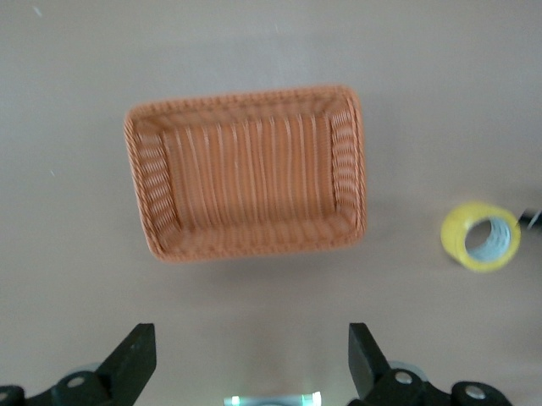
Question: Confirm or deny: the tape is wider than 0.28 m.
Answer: No.

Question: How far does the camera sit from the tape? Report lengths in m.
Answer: 0.54 m.

